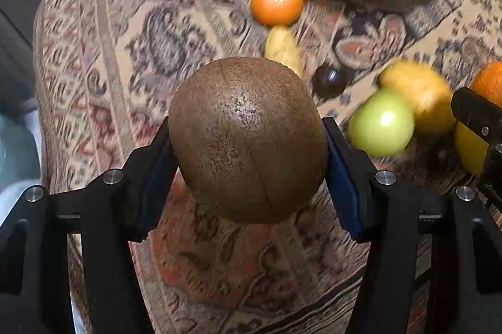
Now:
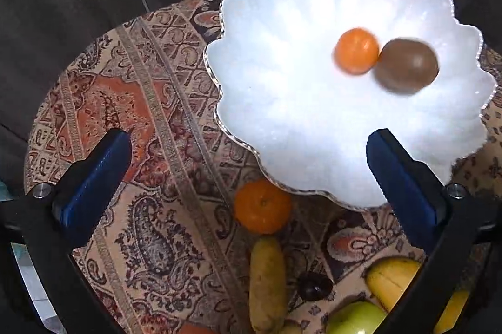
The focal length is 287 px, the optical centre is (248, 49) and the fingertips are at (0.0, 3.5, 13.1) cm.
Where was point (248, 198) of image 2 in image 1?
out of view
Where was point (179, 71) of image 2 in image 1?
out of view
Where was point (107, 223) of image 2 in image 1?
[119, 33]
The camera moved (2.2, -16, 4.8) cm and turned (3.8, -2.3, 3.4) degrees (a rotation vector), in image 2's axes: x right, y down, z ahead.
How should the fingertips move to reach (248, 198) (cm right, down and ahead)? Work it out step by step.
Same point in image 1: out of view, so can't triangulate
Depth ≈ 20.4 cm
Right of the camera ≈ 0.0 cm
Down from the camera ≈ 11.8 cm
Offset = (right, down, depth) − fingertips = (0.0, 11.8, 20.4) − (0.0, 3.5, 13.1) = (0.0, 8.3, 7.3) cm
Between the fingers? no
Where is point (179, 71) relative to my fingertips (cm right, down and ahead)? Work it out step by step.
Same point in image 1: out of view, so can't triangulate
Depth ≈ 32.0 cm
Right of the camera ≈ -7.9 cm
Down from the camera ≈ 2.5 cm
Offset = (right, down, depth) − fingertips = (-7.9, 2.5, 32.0) − (0.0, 3.5, 13.1) = (-7.9, -1.0, 18.9) cm
Between the fingers? no
